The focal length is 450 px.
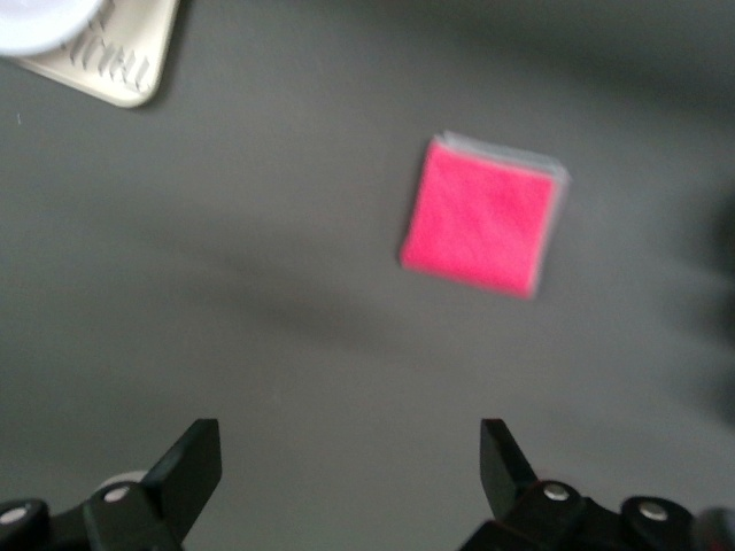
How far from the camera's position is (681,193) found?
1.267ft

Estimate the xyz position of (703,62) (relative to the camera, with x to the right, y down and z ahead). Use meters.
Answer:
(0.274, -0.177, 0.363)

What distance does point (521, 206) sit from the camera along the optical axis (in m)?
0.387

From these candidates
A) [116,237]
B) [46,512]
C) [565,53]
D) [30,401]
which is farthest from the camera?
[30,401]

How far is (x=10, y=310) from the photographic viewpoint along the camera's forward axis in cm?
49.0

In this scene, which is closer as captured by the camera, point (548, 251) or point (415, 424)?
point (548, 251)

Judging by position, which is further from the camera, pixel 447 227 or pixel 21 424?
pixel 21 424

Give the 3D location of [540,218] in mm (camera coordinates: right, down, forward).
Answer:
(148, -51, 387)

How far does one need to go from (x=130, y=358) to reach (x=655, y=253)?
21.28 inches

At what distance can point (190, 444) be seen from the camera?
0.131 m

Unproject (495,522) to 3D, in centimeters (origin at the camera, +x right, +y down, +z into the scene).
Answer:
(2.5, 4.9, 8.8)

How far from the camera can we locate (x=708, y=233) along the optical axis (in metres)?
0.391

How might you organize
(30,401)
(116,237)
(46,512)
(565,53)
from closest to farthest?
(46,512) → (565,53) → (116,237) → (30,401)

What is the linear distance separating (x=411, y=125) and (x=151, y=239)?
0.284 metres

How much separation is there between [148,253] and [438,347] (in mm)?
311

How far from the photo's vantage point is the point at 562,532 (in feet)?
0.297

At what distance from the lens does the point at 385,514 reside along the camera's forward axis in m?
0.488

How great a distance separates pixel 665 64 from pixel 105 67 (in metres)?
0.501

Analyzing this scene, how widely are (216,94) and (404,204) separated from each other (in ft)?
0.671

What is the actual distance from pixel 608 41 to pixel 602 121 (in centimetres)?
6.3

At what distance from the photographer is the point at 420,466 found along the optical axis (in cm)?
47.1

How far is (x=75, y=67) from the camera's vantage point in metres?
0.421

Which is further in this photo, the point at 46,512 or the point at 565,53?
the point at 565,53
